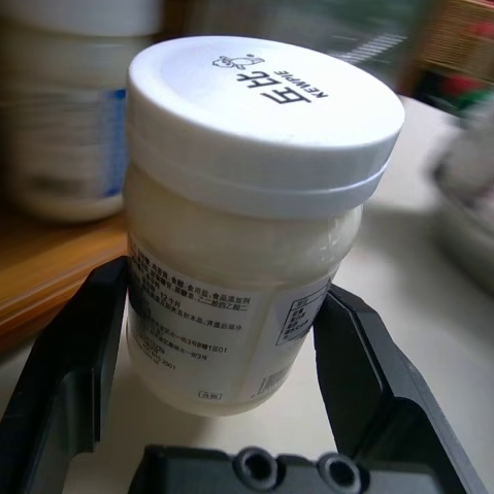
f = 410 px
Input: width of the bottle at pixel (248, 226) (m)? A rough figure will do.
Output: 0.05 m wide.
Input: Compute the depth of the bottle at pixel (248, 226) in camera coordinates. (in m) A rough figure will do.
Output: It's 0.07 m away.
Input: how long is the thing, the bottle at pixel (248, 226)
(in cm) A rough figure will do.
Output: 9 cm or so.
